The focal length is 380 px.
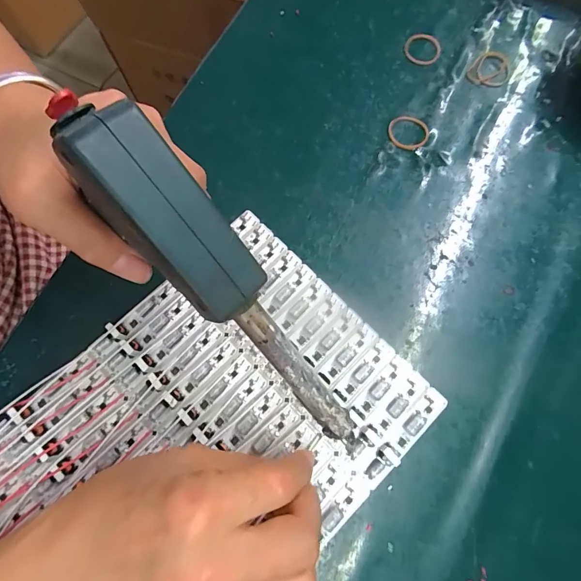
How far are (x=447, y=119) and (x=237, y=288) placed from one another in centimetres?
26.2

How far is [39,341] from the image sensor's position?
0.861 ft

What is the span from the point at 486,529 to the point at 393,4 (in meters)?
0.412

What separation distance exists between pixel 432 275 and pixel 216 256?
0.619 feet

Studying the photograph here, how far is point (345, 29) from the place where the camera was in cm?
32.8

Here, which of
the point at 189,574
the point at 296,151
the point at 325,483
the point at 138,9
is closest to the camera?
the point at 189,574

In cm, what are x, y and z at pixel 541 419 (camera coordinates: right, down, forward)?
(15.8, 8.1, 24.4)

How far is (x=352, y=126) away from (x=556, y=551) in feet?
1.025

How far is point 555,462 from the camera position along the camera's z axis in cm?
23.8

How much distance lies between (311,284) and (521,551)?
0.202 m

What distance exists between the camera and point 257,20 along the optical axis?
1.066ft

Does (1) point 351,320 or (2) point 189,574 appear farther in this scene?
(1) point 351,320

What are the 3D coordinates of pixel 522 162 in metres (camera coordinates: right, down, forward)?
(0.180, -0.100, 0.292)

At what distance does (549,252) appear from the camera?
273mm

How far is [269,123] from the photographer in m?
0.307

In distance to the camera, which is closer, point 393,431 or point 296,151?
point 393,431

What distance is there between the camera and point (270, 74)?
0.317 meters

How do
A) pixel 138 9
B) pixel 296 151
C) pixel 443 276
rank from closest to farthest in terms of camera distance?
pixel 443 276
pixel 296 151
pixel 138 9

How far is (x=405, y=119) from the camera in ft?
0.999

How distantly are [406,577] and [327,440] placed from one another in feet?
0.278

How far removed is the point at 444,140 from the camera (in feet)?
0.990

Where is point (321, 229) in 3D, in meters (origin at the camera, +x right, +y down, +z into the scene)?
(0.023, -0.046, 0.282)

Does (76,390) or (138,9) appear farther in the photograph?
(138,9)
